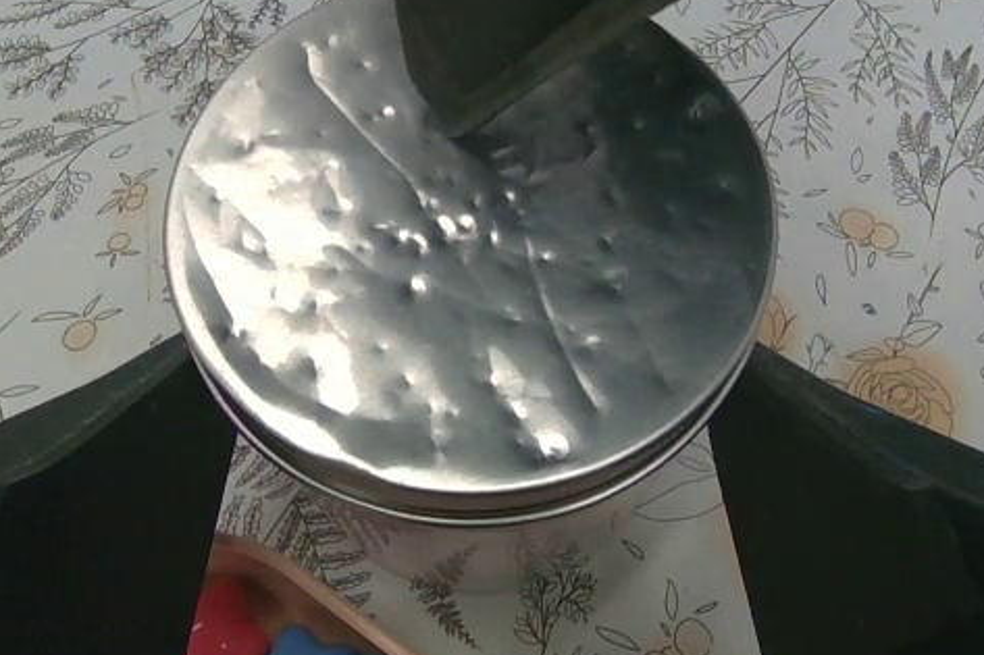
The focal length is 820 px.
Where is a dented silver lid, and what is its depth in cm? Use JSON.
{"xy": [454, 279], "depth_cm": 10.3}
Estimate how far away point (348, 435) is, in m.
0.094
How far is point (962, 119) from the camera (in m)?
0.243
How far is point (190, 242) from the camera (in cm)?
10.7
